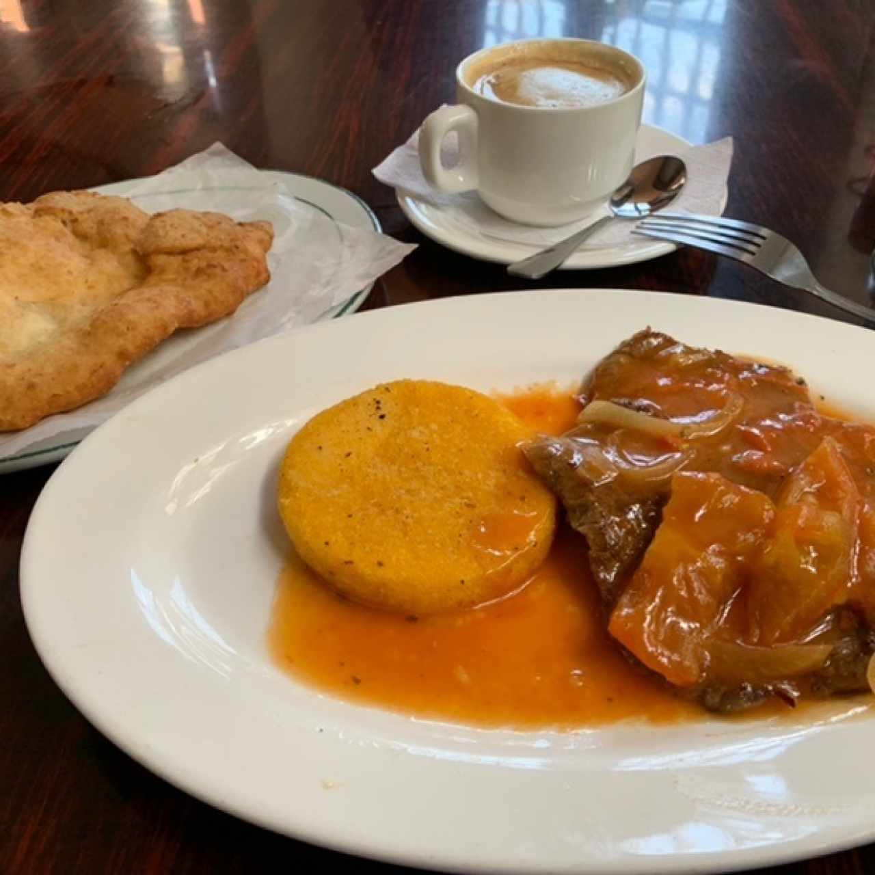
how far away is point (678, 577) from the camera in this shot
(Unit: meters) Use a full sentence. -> Point (678, 577) has a depth from the camera of 0.411 meters.
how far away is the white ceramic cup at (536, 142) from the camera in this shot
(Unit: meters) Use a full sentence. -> The white ceramic cup at (536, 142) has a depth from the camera of 0.562 meters.
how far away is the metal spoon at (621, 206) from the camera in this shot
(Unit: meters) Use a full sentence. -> The metal spoon at (621, 206) has a depth from the camera of 0.591 meters.
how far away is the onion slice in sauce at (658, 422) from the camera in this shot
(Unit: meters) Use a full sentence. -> The onion slice in sauce at (658, 422) has a depth from the camera of 0.452 meters.
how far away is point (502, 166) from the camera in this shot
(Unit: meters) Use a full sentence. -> Point (502, 166) has a depth from the camera of 0.574 meters.
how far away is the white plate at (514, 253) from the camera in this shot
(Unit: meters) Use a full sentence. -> The white plate at (514, 253) has a depth from the camera of 0.562 meters.
